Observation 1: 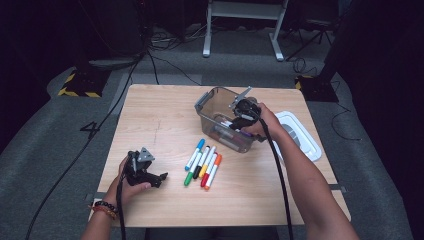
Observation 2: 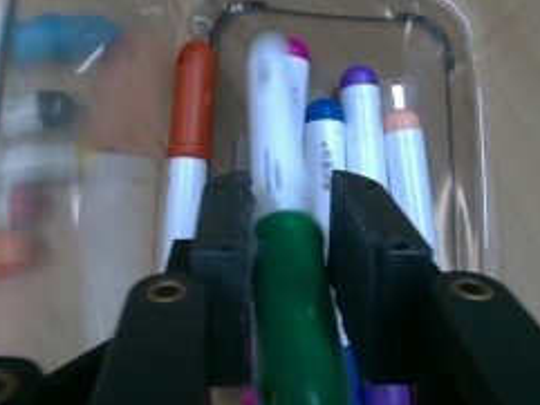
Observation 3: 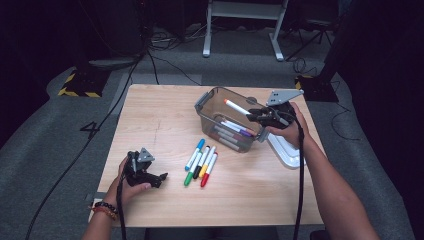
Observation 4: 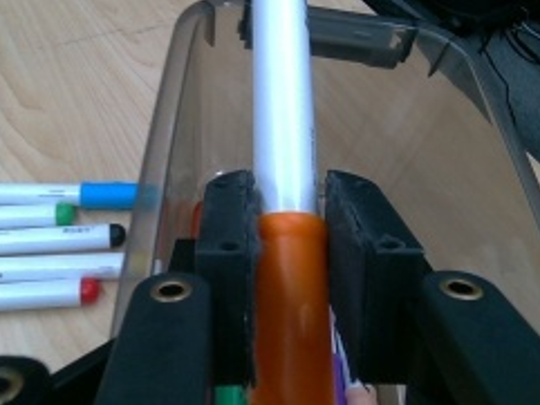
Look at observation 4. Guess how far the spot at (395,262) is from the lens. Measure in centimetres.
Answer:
7.7
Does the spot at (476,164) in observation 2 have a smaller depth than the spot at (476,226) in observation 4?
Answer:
yes
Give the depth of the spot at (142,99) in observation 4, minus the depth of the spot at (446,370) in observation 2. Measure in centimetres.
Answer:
31.0
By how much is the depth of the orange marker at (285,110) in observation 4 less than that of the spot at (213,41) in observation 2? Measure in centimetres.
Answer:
7.2
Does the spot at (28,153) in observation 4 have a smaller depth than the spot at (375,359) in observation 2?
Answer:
no
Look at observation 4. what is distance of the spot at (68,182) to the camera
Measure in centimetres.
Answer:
32.0
